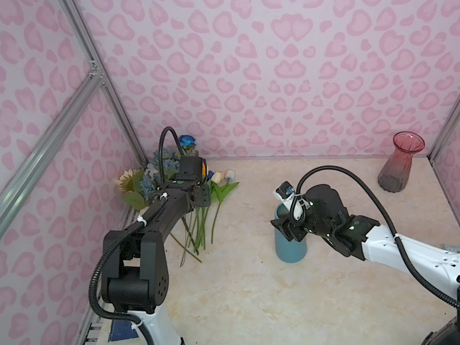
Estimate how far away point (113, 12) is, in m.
0.839
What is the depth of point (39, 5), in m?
0.727
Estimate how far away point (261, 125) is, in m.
1.145
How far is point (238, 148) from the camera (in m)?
1.223
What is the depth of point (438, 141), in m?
1.201
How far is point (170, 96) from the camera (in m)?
1.042
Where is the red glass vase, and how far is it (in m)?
(393, 175), 1.062 m
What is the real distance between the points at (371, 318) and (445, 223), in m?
0.447
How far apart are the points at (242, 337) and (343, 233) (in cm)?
43.1
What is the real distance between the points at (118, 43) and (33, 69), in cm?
26.1
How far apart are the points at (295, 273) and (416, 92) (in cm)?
73.5
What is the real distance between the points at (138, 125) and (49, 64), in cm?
38.0
